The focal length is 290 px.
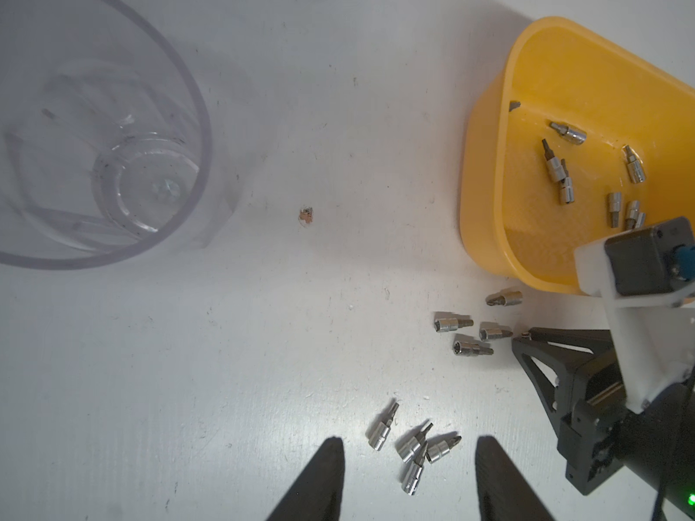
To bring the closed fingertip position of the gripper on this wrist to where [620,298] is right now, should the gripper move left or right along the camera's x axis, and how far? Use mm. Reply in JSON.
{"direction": "right", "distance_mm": 137}

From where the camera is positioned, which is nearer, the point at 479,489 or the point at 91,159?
the point at 479,489

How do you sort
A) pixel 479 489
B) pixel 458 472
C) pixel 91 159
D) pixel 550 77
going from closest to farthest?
pixel 479 489, pixel 91 159, pixel 550 77, pixel 458 472

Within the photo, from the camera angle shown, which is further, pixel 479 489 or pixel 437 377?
pixel 437 377

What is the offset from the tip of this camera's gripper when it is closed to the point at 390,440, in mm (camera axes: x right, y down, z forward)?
(23, 80, 132)

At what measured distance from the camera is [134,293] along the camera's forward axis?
18.5 cm

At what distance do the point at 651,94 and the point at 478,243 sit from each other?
194 mm

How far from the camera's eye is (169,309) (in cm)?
18.9

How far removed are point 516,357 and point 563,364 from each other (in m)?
0.057

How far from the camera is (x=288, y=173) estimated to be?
0.204 m

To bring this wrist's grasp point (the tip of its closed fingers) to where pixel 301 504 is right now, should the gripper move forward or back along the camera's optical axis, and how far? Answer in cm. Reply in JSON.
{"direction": "back", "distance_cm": 3.0}

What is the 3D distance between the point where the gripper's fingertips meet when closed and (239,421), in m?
0.141

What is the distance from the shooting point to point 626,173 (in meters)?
0.272

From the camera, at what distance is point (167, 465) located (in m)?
0.189

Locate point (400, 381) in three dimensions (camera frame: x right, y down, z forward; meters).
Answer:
(0.044, 0.091, 0.227)

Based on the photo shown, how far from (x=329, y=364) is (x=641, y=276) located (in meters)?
0.192

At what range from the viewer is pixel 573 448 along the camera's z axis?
164mm

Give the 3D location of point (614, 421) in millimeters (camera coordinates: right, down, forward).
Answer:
(158, 89, 152)

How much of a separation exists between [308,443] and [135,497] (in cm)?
10.1

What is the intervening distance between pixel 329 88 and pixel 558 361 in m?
0.236

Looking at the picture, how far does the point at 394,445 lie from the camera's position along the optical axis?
0.226 m

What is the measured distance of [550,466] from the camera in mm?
263

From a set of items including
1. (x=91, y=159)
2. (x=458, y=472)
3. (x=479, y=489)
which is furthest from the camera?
(x=458, y=472)

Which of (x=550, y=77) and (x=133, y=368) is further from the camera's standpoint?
(x=550, y=77)

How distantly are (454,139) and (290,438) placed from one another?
247 mm

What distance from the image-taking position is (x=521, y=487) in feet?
0.205

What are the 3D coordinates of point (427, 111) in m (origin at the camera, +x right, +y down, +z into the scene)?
(0.065, -0.110, 0.227)
